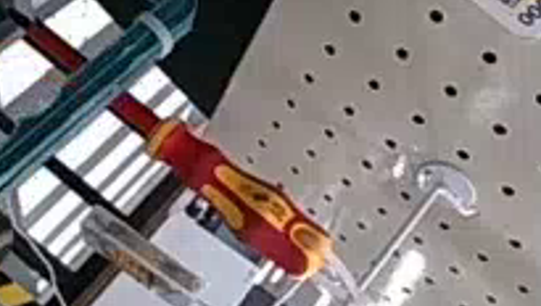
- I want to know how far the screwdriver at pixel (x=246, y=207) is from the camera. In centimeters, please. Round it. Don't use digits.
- Twenty-six centimetres
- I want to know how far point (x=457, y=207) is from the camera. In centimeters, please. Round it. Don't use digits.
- Thirty-two centimetres
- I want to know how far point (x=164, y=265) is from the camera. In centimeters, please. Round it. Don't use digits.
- Forty-one centimetres
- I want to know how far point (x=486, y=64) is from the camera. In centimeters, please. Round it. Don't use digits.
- Twenty-five centimetres
